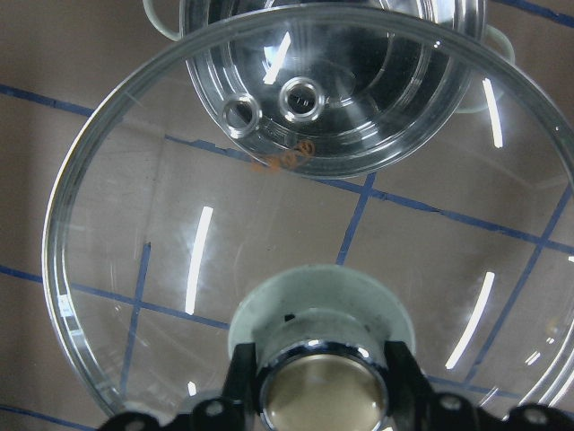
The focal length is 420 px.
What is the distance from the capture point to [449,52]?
0.597ft

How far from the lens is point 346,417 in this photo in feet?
0.44

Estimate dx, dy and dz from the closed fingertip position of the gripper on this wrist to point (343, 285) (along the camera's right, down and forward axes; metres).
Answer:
(0.009, -0.031, 0.000)

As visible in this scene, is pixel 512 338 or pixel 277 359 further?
pixel 512 338

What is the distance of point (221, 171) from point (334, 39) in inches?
7.90

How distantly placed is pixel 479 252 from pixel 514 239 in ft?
0.15

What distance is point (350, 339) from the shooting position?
139 mm

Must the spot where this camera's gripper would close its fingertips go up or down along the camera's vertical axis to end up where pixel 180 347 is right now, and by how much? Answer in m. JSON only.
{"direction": "down", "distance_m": 0.116}

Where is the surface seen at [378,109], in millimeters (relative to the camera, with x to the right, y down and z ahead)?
(80, -96, 376)

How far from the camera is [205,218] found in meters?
0.50

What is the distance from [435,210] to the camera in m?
0.51

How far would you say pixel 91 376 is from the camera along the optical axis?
0.20 meters

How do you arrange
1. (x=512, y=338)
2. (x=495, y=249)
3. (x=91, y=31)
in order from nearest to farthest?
(x=91, y=31) < (x=495, y=249) < (x=512, y=338)

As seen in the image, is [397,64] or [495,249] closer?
[397,64]

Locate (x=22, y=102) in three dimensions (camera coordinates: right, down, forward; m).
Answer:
(-0.312, -0.132, 0.487)

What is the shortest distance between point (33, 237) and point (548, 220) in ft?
2.14

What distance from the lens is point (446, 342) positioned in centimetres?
56.5

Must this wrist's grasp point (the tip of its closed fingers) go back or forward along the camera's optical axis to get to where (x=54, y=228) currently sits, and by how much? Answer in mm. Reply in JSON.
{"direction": "forward", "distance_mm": 25}

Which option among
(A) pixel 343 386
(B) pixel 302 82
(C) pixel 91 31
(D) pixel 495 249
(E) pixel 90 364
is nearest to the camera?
(A) pixel 343 386

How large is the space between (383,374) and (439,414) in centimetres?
3.1

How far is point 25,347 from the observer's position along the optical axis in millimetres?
601

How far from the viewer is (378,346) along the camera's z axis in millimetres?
147

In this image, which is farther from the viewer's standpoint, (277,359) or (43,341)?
(43,341)

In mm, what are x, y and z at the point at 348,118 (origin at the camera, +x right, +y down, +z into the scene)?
(54, -88, 379)

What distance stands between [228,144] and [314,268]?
33.9cm

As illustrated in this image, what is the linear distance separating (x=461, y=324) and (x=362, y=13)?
48.8cm

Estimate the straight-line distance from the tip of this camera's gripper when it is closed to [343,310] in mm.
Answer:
24
